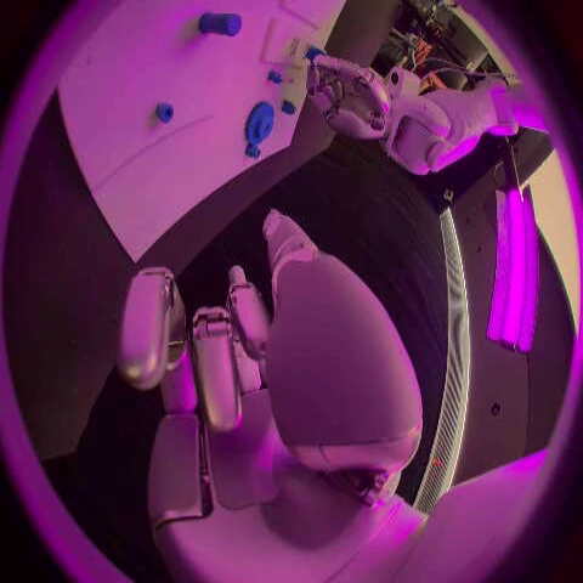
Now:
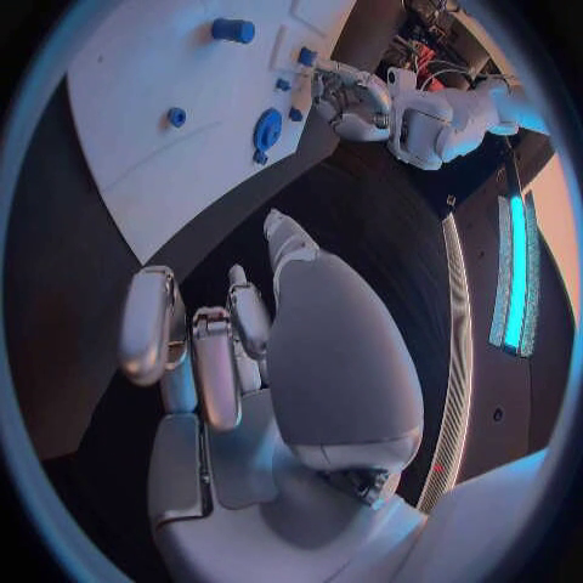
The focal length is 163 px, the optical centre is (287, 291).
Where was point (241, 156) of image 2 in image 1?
[232, 150]
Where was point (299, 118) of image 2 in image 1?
[292, 111]
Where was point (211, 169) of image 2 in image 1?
[202, 164]
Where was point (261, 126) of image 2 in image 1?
[253, 119]
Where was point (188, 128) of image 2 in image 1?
[177, 123]
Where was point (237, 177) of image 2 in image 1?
[229, 172]
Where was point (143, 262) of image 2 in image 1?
[136, 260]
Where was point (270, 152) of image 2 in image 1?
[262, 145]
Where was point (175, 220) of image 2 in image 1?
[166, 217]
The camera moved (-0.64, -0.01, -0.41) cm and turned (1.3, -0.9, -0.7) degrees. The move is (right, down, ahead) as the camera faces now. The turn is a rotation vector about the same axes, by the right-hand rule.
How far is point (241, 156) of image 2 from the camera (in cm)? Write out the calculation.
Same point in image 1: (232, 150)
Lens distortion: too large to triangulate
Depth by eye ≈ 22.4 cm
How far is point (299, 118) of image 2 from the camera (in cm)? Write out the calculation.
Same point in image 1: (292, 111)
Lens distortion: too large to triangulate
Depth by eye ≈ 24.1 cm
